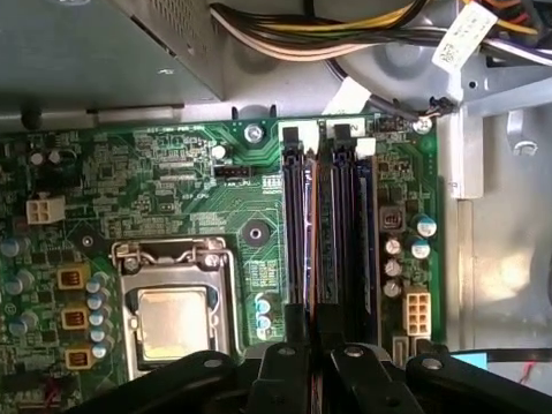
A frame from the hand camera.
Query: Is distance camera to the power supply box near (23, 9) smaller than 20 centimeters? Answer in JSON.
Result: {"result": true}
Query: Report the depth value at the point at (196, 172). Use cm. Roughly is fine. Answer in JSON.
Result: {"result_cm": 20}
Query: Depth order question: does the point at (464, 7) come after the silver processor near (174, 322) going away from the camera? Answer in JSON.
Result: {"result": false}
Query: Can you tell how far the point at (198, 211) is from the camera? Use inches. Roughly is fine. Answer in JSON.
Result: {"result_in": 8}
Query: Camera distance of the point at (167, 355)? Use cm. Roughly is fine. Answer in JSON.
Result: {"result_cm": 20}
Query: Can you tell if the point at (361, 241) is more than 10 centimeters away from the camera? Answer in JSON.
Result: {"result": true}
